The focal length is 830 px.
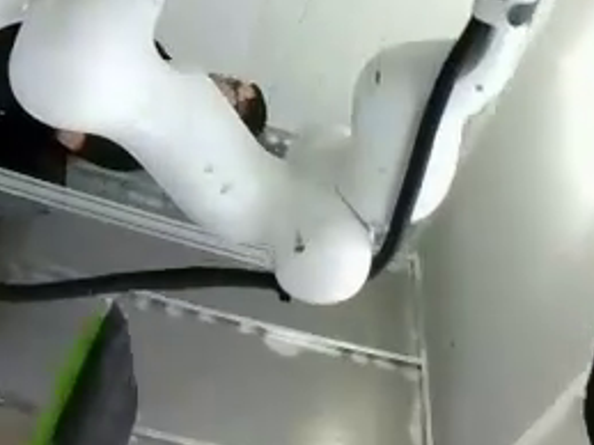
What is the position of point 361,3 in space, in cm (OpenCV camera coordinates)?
(27.5, -93.7, 348.0)

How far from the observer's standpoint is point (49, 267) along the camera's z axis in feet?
10.69

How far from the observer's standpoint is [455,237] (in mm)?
3772

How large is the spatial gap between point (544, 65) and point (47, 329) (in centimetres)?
229.8

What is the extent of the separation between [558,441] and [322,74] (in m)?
1.97

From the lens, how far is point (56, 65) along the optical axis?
664 millimetres

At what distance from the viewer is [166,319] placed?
331.9cm

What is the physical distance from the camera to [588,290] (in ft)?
8.51

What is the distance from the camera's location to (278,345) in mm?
3397

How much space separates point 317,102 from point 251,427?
155.2cm

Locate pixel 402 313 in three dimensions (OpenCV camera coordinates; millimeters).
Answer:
(472, 412, 3721)

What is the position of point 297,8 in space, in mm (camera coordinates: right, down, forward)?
(-2, -922, 3509)

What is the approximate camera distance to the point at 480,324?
327.9cm

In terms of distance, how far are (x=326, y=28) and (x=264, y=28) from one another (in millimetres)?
273

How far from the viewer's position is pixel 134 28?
698 millimetres

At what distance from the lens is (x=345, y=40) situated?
3604 millimetres
